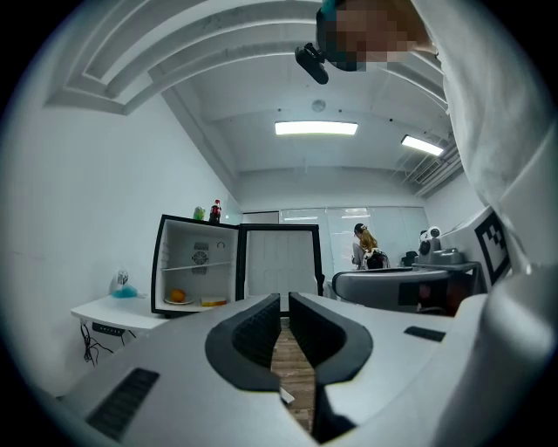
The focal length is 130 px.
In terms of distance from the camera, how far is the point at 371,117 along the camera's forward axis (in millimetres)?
1522

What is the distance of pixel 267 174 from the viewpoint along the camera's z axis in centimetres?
298.5

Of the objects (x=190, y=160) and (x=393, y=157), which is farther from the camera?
(x=393, y=157)

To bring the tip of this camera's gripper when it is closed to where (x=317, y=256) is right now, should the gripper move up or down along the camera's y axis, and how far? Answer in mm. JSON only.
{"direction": "down", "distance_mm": 94}

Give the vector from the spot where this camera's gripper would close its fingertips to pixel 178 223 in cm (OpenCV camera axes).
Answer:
(-54.7, -5.5, 49.0)

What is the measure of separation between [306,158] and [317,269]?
2.57 metres

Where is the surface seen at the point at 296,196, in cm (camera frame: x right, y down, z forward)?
(35.2, -59.4, 280.6)

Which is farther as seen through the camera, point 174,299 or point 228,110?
point 228,110

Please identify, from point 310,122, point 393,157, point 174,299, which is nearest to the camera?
point 174,299

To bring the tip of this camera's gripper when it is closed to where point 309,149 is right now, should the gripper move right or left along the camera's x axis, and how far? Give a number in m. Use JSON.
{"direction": "right", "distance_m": 0.581}

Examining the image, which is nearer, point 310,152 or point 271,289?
point 271,289

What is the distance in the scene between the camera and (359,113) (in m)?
1.52

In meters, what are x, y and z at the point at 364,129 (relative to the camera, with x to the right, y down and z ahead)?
(1.457, -1.638, 1.760)

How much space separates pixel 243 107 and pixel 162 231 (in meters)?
2.11

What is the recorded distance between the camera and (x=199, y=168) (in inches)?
64.06

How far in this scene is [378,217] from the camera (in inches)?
96.97

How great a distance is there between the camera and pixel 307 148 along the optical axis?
2.33 meters

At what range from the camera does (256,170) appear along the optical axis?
9.806 feet

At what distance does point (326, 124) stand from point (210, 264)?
1876 millimetres

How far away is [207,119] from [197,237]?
2.21 m

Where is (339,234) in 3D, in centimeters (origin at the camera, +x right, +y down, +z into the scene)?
(122.5, 20.9, 255.6)

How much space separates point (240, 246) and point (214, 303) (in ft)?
1.11

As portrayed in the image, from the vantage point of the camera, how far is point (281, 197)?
2.83 m

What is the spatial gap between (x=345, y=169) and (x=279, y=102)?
2.06m

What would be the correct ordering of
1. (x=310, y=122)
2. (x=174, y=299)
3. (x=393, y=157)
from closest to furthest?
(x=174, y=299) < (x=310, y=122) < (x=393, y=157)

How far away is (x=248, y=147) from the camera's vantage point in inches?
91.79

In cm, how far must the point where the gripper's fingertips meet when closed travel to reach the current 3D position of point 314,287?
50.4
